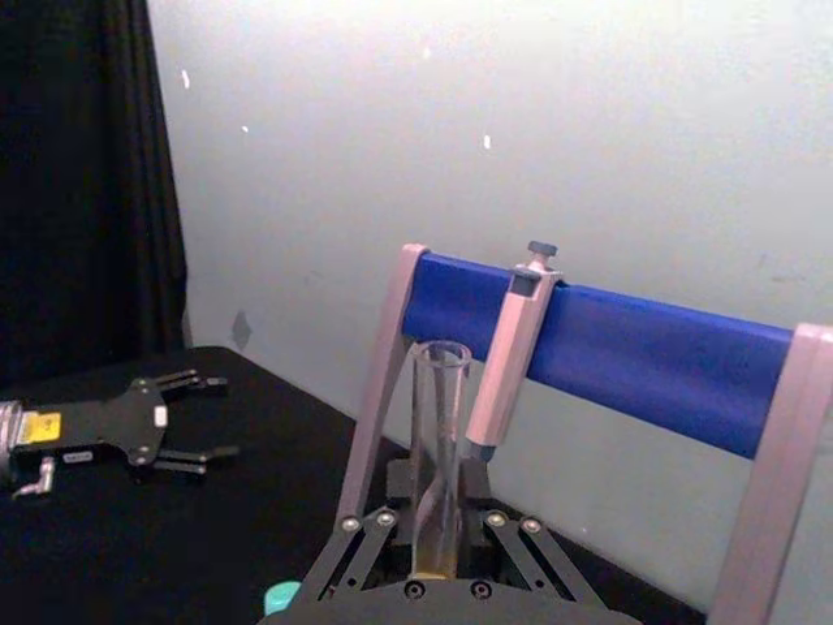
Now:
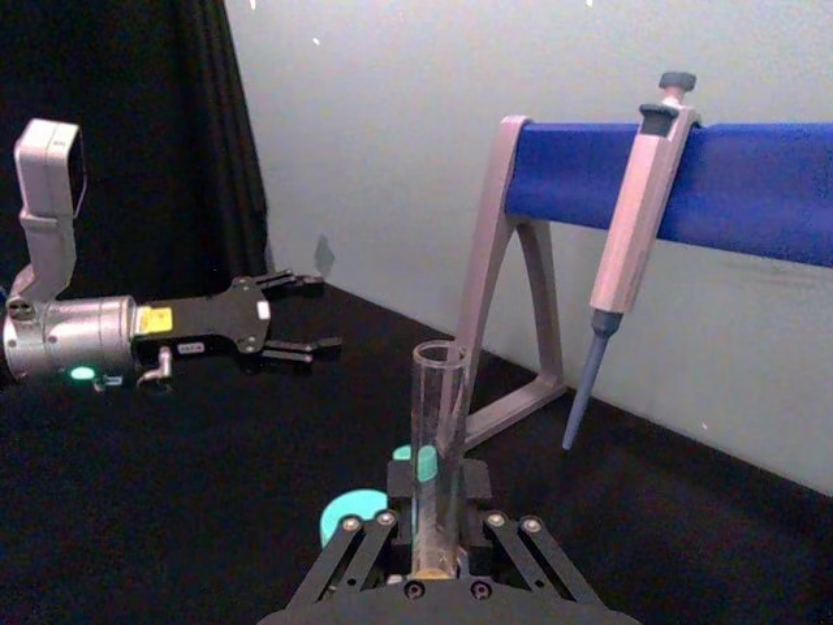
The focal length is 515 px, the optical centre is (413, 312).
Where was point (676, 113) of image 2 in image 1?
[539, 278]
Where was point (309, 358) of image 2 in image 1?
[202, 469]
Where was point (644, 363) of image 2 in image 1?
[533, 468]
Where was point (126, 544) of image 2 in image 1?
out of view
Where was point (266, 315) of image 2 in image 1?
[162, 422]
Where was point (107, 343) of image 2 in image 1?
out of view
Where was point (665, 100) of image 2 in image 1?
[531, 264]
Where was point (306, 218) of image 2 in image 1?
[226, 292]
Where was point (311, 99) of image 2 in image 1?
[237, 182]
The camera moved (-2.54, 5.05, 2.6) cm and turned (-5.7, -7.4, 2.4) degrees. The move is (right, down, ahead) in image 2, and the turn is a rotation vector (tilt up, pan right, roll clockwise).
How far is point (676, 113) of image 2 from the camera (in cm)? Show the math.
In image 1: (539, 278)
Lens distortion: small
With the camera's turn undone = (539, 278) rotated by (5.7, 7.4, -2.4) degrees = (612, 216)
Shift in y = 216 - 113 = 103 px
Pixels from centre = 216 - 312 = -96 px
Depth = (focal length * move down - pixels from centre * move ahead) / shift = (515 * 5.05 - (-96) * 2.6) / 103 = (2600.75 - (-249.6)) / 103 = 2850.35 / 103 = 27.7 cm
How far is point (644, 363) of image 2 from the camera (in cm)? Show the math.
In image 1: (533, 468)
Lens distortion: small
With the camera's turn undone = (533, 468) rotated by (5.7, 7.4, -2.4) degrees = (607, 412)
Shift in y = 412 - 363 = 49 px
Pixels from centre = 412 - 312 = 100 px
Depth = (focal length * move down - pixels from centre * move ahead) / shift = (515 * 5.05 - 100 * 2.6) / 49 = (2600.75 - 260) / 49 = 2340.75 / 49 = 47.8 cm
